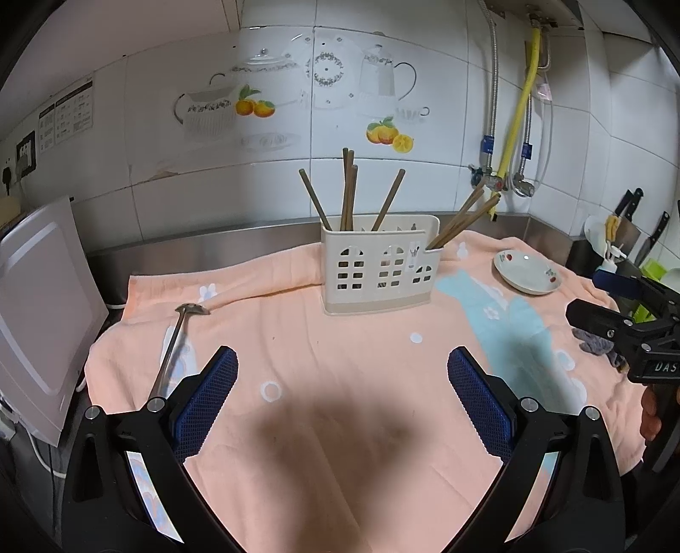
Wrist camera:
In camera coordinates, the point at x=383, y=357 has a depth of 34 cm.
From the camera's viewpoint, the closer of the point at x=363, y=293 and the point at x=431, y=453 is the point at x=431, y=453.
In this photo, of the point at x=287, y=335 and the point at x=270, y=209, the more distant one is the point at x=270, y=209.
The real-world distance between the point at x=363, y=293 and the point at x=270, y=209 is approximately 22 cm.
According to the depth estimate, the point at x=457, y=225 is 37 cm from the camera.
